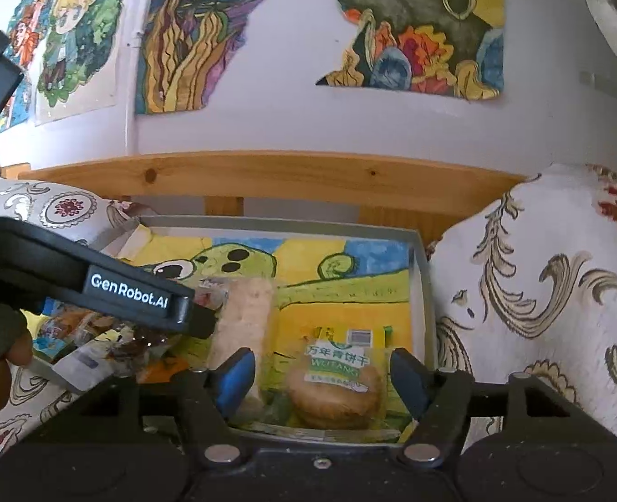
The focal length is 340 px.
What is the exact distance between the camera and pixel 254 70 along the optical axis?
41.6 cm

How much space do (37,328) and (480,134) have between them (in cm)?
53.4

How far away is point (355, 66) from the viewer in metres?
0.39

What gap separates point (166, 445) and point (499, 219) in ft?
0.88

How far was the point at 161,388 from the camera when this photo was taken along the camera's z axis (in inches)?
3.21

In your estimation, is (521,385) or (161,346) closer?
(521,385)

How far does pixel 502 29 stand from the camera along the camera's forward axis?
1.062 feet

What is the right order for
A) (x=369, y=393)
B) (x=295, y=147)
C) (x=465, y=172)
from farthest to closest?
(x=295, y=147)
(x=465, y=172)
(x=369, y=393)

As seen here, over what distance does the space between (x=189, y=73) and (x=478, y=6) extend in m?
0.41

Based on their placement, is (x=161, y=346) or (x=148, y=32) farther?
(x=148, y=32)

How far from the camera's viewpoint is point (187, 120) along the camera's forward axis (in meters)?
0.46

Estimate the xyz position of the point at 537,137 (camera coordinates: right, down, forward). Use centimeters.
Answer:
(29.7, -15.5, 35.7)

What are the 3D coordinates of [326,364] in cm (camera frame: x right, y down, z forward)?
(0.9, 5.6, 16.3)

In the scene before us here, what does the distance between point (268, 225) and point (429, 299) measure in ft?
0.68

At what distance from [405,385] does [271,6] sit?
484 mm

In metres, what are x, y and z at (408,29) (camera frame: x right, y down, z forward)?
(0.124, -0.288, 0.357)

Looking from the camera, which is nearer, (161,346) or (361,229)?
(161,346)

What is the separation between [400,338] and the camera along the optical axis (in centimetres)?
22.9

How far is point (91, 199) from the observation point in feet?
1.27

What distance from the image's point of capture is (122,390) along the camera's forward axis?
0.241 feet

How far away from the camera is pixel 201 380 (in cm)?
8.7

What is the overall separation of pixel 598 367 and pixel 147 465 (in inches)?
6.72

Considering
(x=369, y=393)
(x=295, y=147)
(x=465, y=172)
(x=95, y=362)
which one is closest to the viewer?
(x=369, y=393)
